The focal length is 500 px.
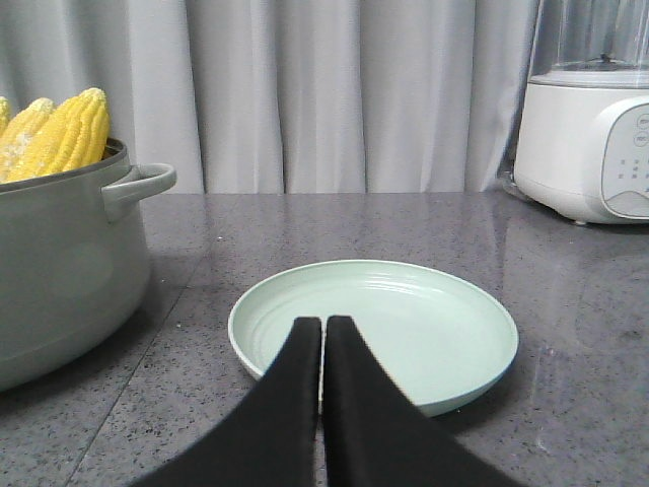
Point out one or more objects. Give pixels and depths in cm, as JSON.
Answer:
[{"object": "white appliance", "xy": [598, 131], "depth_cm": 56.2}, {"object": "green plate", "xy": [406, 324], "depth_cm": 38.9}, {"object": "pot", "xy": [60, 274], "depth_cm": 30.7}]

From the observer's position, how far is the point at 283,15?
71.4 cm

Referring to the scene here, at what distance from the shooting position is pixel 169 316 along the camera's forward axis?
1.377ft

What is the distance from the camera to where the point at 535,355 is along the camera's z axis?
36.1 cm

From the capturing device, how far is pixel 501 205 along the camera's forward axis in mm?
716

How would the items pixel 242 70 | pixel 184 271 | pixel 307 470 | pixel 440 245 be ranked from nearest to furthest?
pixel 307 470 → pixel 184 271 → pixel 440 245 → pixel 242 70

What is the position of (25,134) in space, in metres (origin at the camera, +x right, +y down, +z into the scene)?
(-0.237, -0.075, 0.404)

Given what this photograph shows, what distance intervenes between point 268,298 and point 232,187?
16.60 inches

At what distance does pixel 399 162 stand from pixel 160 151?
36.6cm

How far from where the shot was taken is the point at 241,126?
76.9 centimetres

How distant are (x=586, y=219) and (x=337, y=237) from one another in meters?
0.304

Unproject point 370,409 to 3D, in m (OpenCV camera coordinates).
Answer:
(0.007, 0.028, 0.079)

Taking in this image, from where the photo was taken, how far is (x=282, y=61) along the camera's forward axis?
2.396 feet

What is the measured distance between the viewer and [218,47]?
0.733 metres

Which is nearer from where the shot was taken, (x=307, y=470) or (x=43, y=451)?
(x=307, y=470)

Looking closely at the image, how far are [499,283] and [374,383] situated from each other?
419 mm

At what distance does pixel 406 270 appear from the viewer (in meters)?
0.440

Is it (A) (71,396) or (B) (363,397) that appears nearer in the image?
(B) (363,397)
